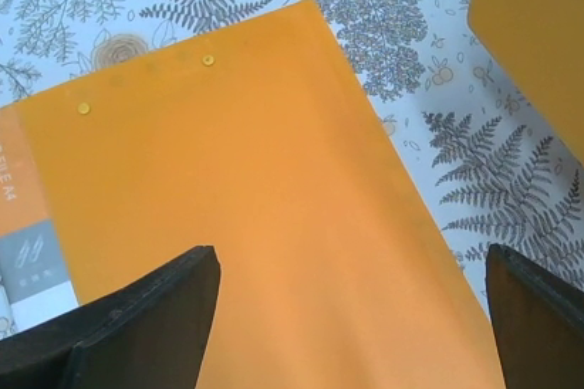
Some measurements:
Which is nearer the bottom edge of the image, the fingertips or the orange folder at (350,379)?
the orange folder at (350,379)
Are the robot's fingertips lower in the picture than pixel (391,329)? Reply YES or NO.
NO
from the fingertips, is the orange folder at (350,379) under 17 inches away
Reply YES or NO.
YES
